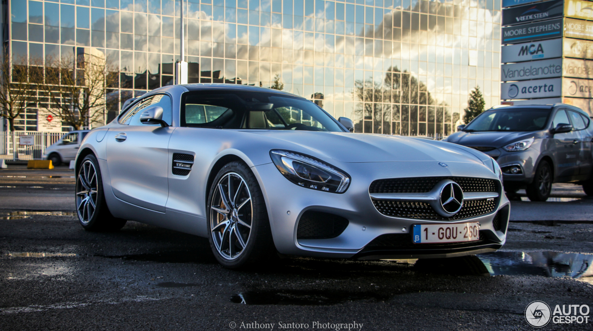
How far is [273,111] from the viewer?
5000 mm

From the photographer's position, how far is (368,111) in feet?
153

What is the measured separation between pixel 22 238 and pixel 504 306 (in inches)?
162

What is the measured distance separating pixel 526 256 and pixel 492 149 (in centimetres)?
512

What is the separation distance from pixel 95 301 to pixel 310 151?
153 centimetres

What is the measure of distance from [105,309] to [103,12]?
37.7 meters

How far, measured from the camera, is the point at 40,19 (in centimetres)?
3516

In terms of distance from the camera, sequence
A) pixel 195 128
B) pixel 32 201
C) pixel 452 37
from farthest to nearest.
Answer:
pixel 452 37
pixel 32 201
pixel 195 128

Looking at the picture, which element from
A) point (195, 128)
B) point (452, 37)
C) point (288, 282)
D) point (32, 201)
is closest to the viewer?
point (288, 282)

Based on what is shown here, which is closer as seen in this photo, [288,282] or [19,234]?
[288,282]

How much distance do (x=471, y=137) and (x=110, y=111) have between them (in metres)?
30.3

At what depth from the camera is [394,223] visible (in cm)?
330

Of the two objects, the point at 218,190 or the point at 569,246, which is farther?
the point at 569,246

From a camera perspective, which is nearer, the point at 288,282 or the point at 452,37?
the point at 288,282

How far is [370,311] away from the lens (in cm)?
279

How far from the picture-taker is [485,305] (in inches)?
116

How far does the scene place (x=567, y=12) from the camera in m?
28.4

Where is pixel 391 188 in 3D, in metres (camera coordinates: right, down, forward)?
(0.58, 0.14, 3.37)

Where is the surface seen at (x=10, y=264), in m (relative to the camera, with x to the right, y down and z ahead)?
(-2.02, 0.70, 3.89)

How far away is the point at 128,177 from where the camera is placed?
196 inches

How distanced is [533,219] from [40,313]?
615cm

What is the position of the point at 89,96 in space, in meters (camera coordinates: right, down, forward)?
(-11.93, -3.96, 31.66)

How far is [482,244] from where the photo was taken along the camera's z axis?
12.1 feet
